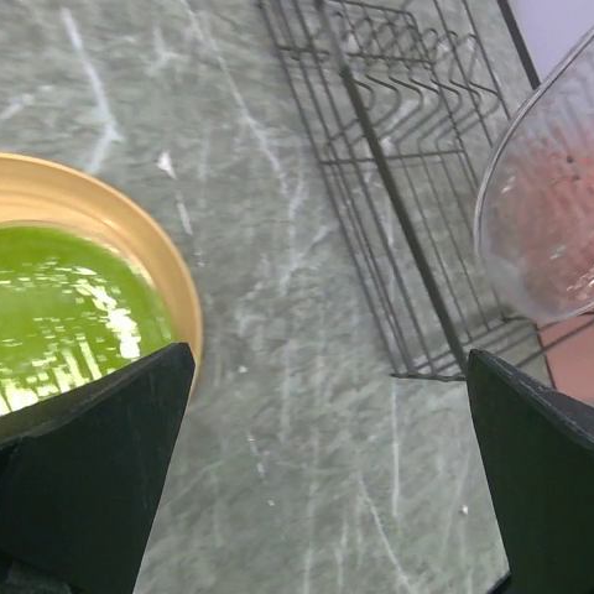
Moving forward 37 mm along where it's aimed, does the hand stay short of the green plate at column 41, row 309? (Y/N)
Y
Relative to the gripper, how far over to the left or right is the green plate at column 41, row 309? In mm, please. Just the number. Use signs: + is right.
-159
